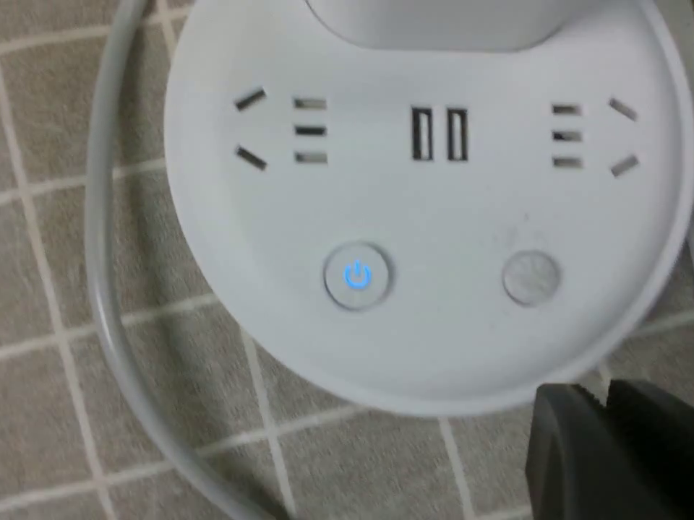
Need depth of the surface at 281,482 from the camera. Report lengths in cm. 17.7 cm
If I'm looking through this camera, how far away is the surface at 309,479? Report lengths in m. 0.178 m
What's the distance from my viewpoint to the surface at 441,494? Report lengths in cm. 18.0 cm
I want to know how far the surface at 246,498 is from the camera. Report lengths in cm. 17.5 cm
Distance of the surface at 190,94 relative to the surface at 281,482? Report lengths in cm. 10.4 cm
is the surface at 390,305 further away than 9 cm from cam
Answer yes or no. Yes
